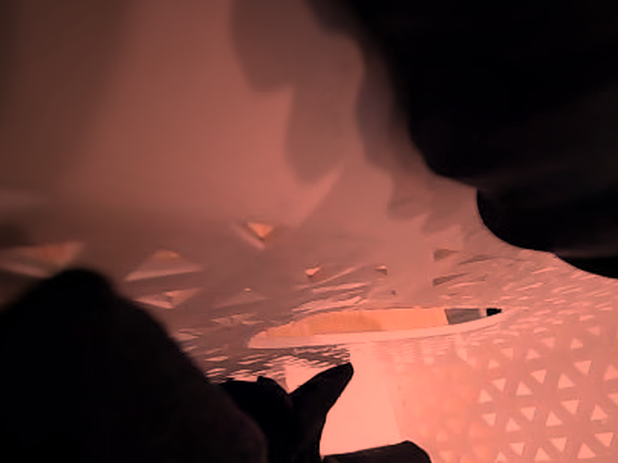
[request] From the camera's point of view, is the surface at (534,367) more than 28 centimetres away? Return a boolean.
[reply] False
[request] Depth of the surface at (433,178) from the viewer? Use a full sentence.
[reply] From where the picture was taken, the surface at (433,178) is about 7.6 centimetres away.
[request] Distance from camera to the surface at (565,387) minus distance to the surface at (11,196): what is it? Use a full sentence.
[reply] The front-to-back separation from the surface at (11,196) back to the surface at (565,387) is 13.2 centimetres.
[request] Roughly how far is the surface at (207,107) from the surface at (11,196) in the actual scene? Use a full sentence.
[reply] Measured point to point, the surface at (207,107) and the surface at (11,196) are 2.3 centimetres apart.
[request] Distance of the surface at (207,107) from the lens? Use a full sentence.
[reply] The surface at (207,107) appears at a camera distance of 5.1 centimetres.
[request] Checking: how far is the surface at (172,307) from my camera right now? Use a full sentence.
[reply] The distance between the camera and the surface at (172,307) comes out to 9.0 centimetres.
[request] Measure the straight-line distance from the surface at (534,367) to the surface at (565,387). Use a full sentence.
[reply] As the crow flies, the surface at (534,367) to the surface at (565,387) is 1.4 centimetres.
